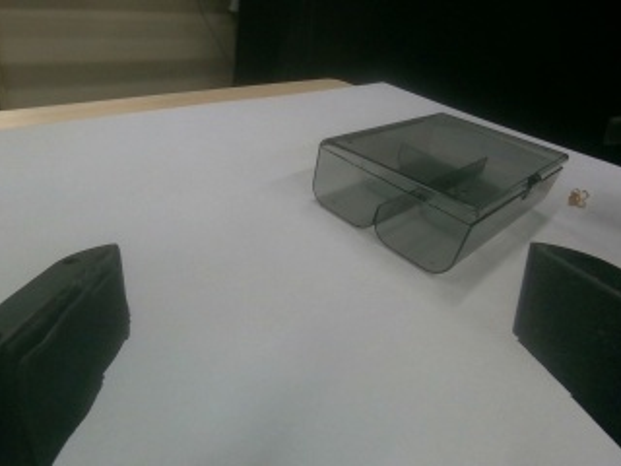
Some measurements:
How far from the camera would you say pixel <350, 338> is? Reply in plain English.
=> The estimated depth of pixel <350, 338> from the camera is 0.7 ft.
how far away is pixel <109, 80> from the camera in this shot
Reply in plain English.
=> The z-distance from the camera to pixel <109, 80> is 4.9 ft.
Which of these two is further from the camera: pixel <493, 18>, pixel <171, 78>? Reply in plain English.
=> Between pixel <493, 18> and pixel <171, 78>, the more distant from the lens is pixel <171, 78>.
Camera-wise, pixel <224, 30> or pixel <257, 195>, which is closer? Reply in plain English.
=> Comparing pixel <224, 30> and pixel <257, 195>, the smaller distance from the camera belongs to pixel <257, 195>.
Quick one: depth of pixel <113, 68>? Reply in plain English.
=> The estimated depth of pixel <113, 68> from the camera is 4.9 ft.
